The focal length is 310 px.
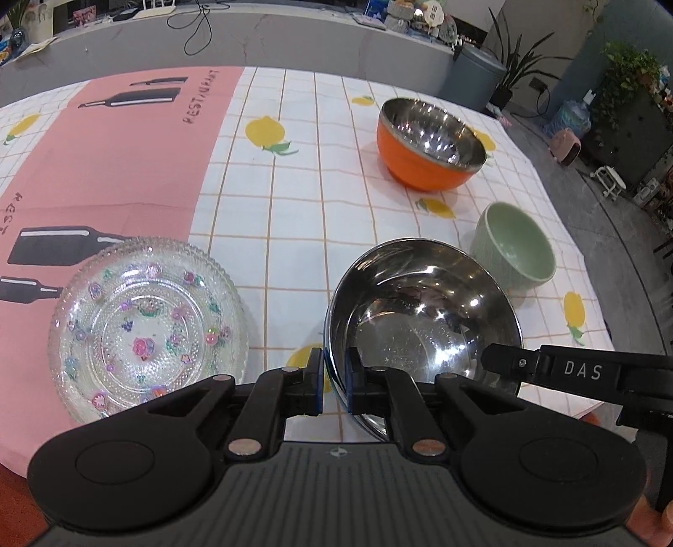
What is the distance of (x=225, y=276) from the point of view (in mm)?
209

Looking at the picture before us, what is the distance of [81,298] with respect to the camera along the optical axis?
17.2 cm

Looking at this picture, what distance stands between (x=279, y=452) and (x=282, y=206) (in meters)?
0.246

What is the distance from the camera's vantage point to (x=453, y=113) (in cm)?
48.8

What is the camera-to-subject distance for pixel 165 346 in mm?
183

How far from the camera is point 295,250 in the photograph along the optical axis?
25.9 cm

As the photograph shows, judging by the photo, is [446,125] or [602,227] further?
[602,227]

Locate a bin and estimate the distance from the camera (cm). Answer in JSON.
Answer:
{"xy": [475, 80], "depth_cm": 113.1}

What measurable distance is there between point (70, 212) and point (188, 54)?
1.285 metres

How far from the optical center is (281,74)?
1.369ft

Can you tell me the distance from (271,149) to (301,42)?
1.205m

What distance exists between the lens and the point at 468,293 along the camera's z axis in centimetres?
20.1

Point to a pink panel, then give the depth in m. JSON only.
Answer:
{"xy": [109, 160], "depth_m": 0.261}

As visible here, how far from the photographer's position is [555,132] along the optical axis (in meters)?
1.702

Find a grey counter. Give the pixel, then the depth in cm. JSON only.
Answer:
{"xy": [252, 37], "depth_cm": 103.5}

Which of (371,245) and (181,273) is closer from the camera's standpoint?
(181,273)

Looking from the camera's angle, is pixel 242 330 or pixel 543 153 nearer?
pixel 242 330

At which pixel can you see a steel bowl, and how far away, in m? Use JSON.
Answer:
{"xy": [420, 319], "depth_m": 0.208}

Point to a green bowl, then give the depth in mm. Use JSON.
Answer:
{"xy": [515, 250], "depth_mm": 306}

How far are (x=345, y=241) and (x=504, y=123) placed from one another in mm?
1646

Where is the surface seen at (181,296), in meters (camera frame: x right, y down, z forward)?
(-0.106, 0.010, 0.198)

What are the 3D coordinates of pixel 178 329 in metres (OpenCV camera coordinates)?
(-0.104, 0.032, 0.190)

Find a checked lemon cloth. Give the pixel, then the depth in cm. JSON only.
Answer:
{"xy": [294, 201], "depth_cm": 28.5}
